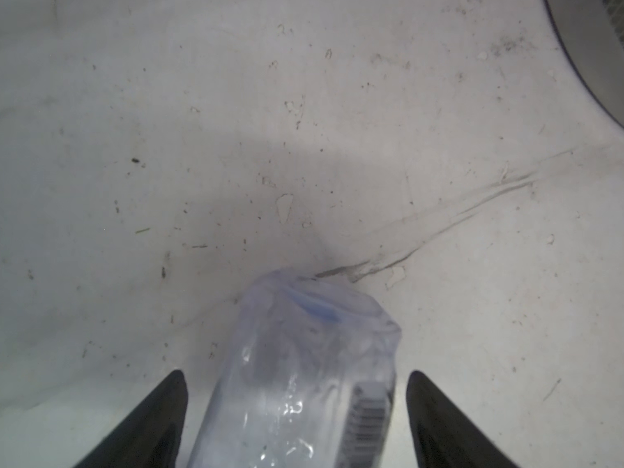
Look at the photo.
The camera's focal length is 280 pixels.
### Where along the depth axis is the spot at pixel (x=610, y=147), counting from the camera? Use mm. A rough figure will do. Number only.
137

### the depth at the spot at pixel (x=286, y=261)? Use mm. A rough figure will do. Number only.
114

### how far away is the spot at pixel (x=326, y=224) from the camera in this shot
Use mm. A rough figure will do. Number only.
116

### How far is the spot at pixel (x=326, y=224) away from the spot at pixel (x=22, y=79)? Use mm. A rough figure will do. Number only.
123

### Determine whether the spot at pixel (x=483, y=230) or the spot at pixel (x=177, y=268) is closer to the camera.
spot at pixel (x=177, y=268)

